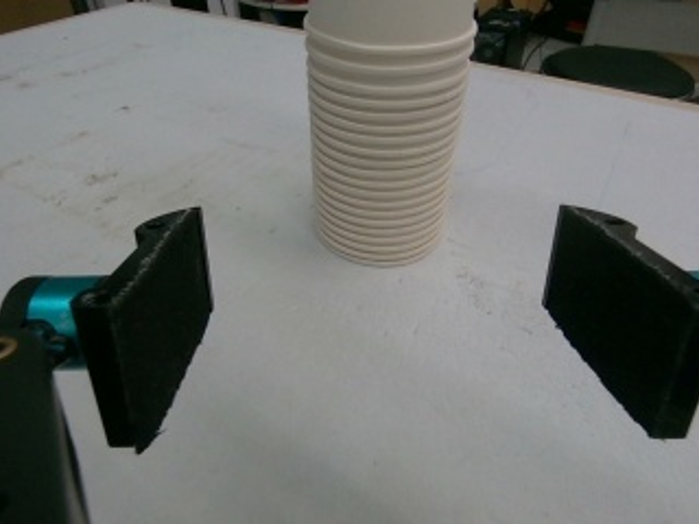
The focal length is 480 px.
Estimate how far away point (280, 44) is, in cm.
52.3
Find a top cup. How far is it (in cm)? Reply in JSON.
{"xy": [370, 22], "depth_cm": 17.4}
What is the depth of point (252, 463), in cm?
16.9
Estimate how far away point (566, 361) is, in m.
0.201
